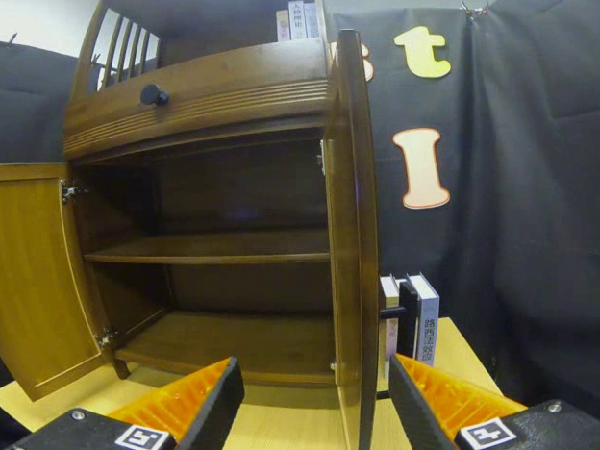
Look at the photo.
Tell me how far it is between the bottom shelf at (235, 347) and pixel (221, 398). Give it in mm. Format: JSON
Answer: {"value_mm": 582}
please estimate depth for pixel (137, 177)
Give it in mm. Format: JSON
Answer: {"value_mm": 749}
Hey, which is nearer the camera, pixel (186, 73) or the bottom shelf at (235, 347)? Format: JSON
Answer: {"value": "pixel (186, 73)"}
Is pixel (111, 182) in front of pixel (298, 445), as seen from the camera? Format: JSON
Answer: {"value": false}
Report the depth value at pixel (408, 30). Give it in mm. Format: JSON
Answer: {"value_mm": 952}
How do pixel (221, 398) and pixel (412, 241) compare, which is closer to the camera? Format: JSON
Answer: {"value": "pixel (221, 398)"}
